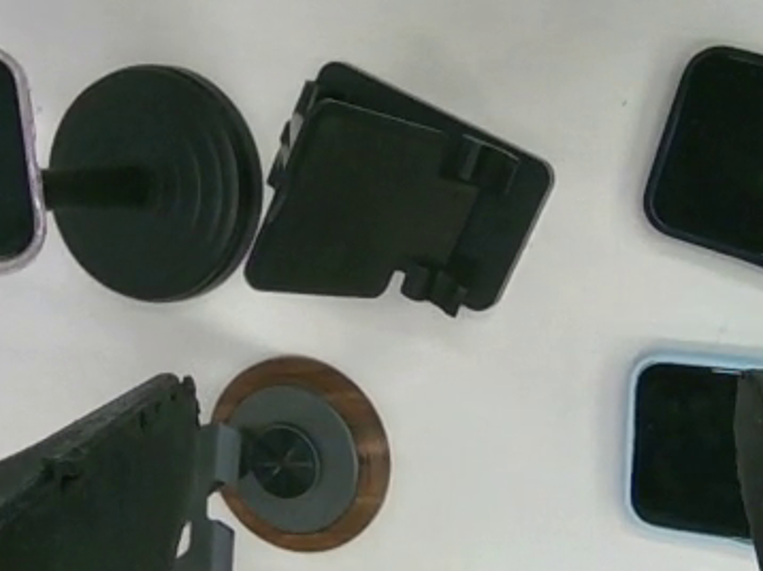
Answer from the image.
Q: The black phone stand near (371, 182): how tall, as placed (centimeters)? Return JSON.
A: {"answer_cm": 11.2}
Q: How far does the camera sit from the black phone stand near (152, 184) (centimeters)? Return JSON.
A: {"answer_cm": 42.5}
